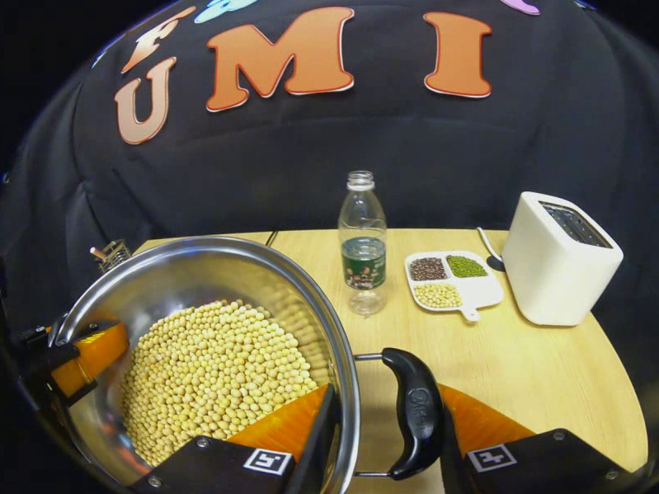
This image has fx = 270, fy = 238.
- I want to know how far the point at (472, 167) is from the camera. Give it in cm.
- about 53.5 cm
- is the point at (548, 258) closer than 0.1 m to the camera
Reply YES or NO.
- NO
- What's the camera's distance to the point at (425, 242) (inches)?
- about 21.0 in
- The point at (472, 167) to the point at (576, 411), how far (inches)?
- about 23.2 in
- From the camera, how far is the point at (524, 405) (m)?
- about 0.186 m
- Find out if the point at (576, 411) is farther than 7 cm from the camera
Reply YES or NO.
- YES
